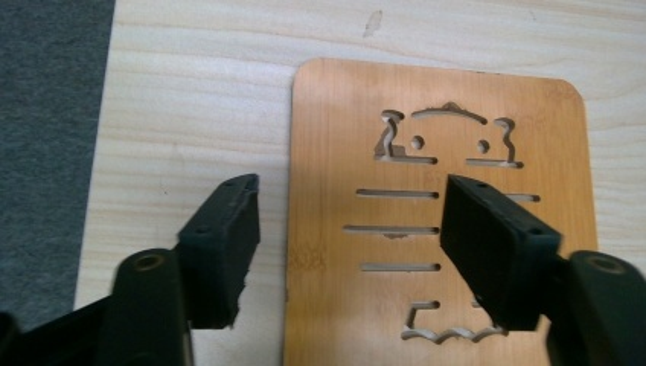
[request] Let me know the depth of the surface at (99,261).
[reply] Maybe 12.4 centimeters.
[request] Does the surface at (552,195) appear deeper in the image than the surface at (523,217)? True or false?
[reply] True.
[request] The surface at (78,145) — depth?
[reply] Roughly 72.9 centimeters.
